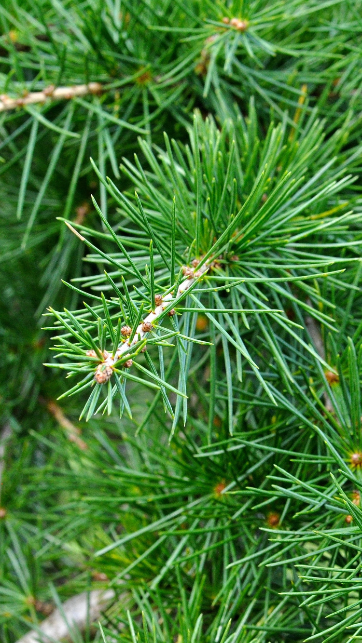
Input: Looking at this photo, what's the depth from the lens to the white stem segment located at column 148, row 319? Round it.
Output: 10 inches.
